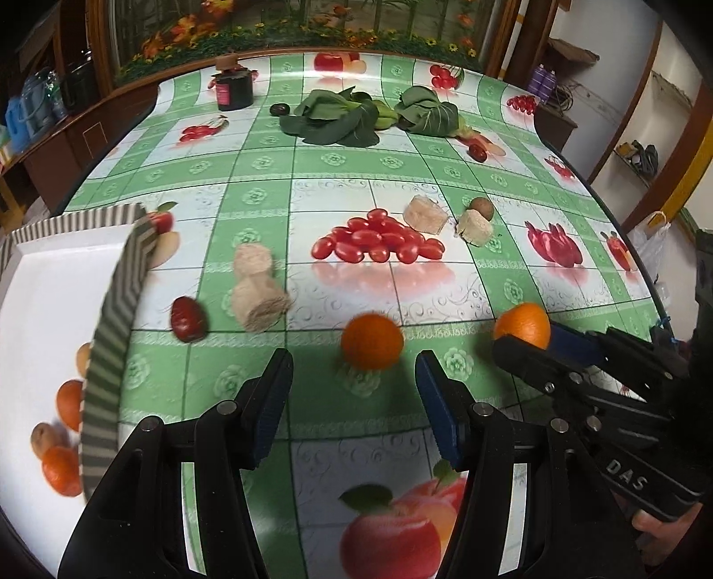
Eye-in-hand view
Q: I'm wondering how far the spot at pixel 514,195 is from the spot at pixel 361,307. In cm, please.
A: Estimated: 24.1 centimeters.
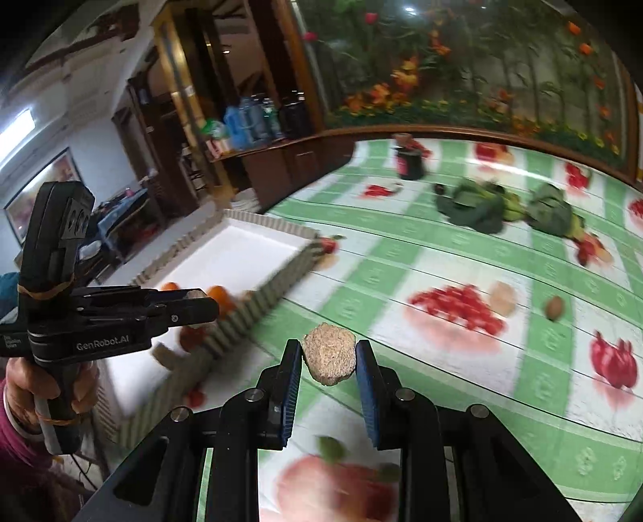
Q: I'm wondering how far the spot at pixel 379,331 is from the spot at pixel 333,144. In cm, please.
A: Estimated: 138.1 centimeters.
